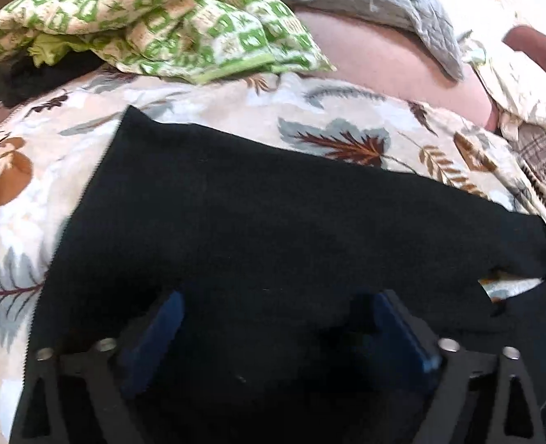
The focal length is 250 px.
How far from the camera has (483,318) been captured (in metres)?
0.118

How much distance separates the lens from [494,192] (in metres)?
0.284

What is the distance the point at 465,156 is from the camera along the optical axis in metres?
0.335

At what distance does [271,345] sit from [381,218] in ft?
0.348

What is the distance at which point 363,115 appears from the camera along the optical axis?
320 millimetres

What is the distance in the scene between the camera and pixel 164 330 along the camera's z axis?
8.3cm

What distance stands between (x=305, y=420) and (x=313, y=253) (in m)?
0.086

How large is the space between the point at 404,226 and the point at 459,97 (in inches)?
24.46

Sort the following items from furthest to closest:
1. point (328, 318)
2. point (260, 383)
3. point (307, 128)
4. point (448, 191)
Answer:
point (307, 128) → point (448, 191) → point (328, 318) → point (260, 383)

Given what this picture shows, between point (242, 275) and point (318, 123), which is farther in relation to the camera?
point (318, 123)

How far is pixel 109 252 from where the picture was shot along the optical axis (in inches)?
3.94

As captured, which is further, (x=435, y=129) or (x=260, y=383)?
(x=435, y=129)

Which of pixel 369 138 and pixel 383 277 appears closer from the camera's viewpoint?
pixel 383 277

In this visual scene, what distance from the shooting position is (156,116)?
164 millimetres

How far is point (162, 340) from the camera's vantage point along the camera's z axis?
80mm

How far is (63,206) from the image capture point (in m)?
0.103

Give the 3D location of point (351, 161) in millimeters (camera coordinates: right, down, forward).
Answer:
(76, -59, 233)

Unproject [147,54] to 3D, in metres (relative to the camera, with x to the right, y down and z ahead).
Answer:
(-0.192, -0.252, 0.287)

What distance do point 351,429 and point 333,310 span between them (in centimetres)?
6.2

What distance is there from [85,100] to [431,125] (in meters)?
0.566

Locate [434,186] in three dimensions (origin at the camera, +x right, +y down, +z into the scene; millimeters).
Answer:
(140, -31, 186)

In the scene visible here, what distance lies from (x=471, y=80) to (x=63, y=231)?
2.776 feet

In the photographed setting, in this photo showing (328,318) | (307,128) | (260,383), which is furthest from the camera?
(307,128)
